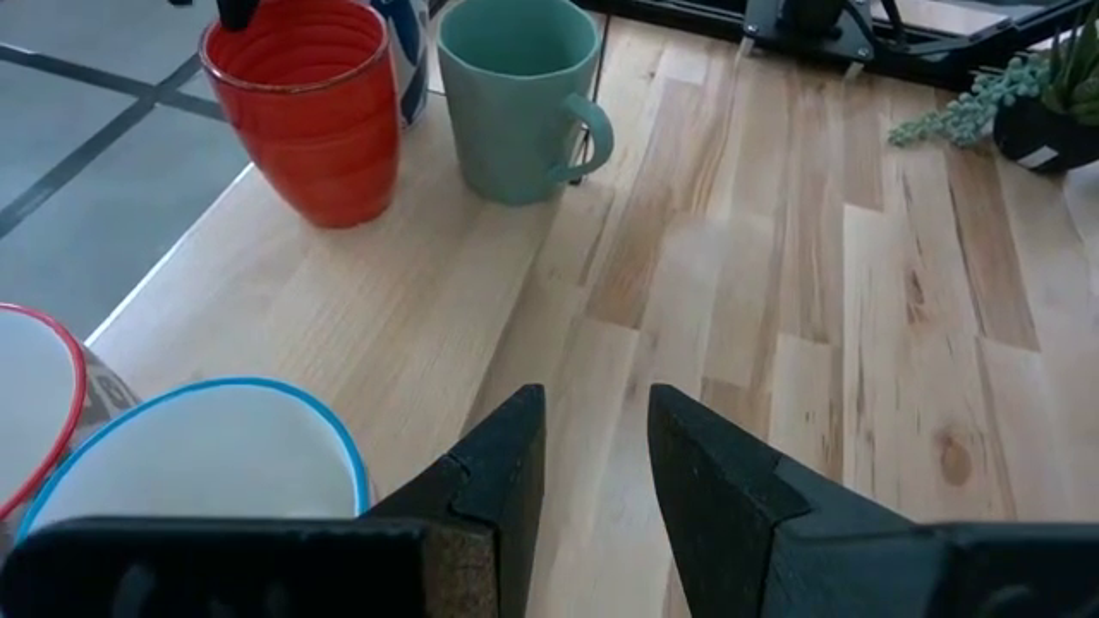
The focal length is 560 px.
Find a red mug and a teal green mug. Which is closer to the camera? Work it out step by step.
Red mug: pixel (299, 69), depth ≈ 30.4 cm
Teal green mug: pixel (517, 43), depth ≈ 33.5 cm
Compare the depths: 30.4 < 33.5
Answer: red mug
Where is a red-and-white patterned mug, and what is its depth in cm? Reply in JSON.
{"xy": [62, 393], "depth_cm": 15.8}
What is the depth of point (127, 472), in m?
0.151
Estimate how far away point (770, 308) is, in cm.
38.0
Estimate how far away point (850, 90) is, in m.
0.535
